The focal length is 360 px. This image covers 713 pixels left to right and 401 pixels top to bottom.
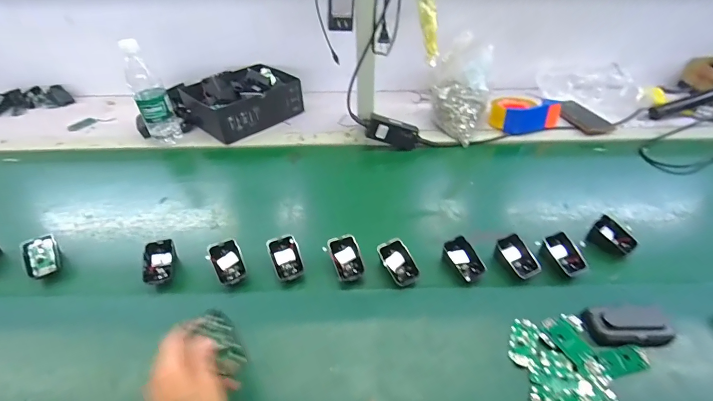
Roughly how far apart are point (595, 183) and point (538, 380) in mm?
585

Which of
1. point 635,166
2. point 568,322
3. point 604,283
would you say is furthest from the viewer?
point 635,166

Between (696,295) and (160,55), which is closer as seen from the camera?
(696,295)

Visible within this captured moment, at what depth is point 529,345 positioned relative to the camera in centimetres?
47.1

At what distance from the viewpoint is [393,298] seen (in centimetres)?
51.5

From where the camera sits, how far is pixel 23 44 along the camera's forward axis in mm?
987

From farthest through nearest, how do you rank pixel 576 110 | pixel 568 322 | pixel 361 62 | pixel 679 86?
pixel 679 86
pixel 576 110
pixel 361 62
pixel 568 322

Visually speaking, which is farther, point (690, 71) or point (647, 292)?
point (690, 71)

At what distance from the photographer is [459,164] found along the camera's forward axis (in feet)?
2.926

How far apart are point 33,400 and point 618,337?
0.746 metres

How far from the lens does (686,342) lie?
0.481 meters

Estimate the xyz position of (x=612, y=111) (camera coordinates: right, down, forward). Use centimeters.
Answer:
(70.3, -24.5, 97.5)

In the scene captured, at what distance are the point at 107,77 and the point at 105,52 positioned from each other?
0.071 meters

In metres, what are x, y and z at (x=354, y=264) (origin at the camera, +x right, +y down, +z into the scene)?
(-0.003, 0.101, 0.563)

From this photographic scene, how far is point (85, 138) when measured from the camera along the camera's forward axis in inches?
34.51

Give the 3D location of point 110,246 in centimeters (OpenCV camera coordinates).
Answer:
(-43.0, 8.0, 62.1)

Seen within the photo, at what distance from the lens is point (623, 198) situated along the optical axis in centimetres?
82.9

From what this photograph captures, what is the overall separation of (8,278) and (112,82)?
67.9 centimetres

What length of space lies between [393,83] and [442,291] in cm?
70.9

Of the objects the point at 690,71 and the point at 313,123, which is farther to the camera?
the point at 690,71

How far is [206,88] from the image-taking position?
2.825ft

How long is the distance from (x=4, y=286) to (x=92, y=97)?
67.9cm

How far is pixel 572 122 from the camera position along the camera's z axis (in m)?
0.923
